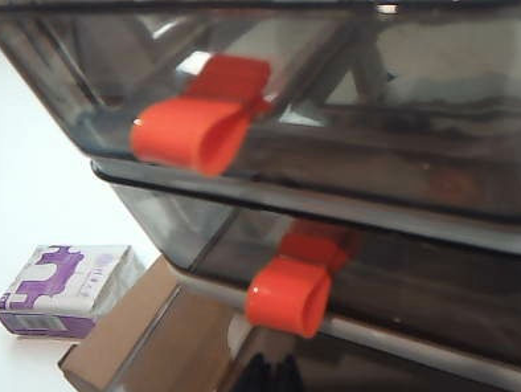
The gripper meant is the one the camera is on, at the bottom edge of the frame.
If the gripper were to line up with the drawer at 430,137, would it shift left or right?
Going by the photo, right.

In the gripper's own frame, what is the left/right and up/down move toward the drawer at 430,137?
It's 24 mm to the right and 34 mm up.

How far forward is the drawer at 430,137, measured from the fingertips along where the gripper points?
The drawer at 430,137: 19 mm.

